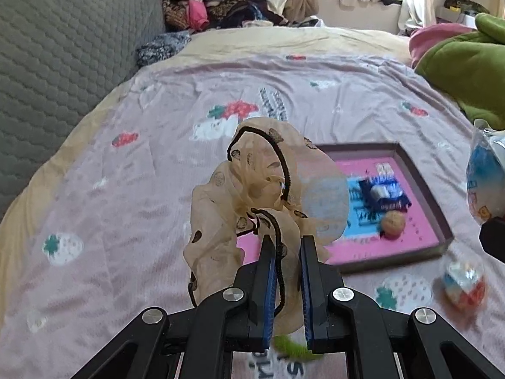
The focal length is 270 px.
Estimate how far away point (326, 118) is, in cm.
57.2
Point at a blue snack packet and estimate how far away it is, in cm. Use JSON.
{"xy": [383, 196], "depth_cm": 36.3}
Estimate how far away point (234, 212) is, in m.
0.126
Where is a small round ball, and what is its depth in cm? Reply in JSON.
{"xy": [394, 224], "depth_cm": 33.0}
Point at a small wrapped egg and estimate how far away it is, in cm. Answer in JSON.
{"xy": [464, 283], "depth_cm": 23.2}
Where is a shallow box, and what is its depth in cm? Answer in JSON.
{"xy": [425, 192], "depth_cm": 37.7}
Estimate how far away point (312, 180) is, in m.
0.124
